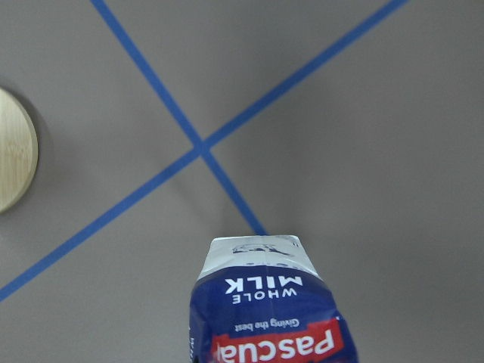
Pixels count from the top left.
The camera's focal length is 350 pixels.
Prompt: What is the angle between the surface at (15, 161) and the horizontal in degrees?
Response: Approx. 2 deg.

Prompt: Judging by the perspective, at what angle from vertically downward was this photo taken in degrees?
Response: Approx. 2 deg.

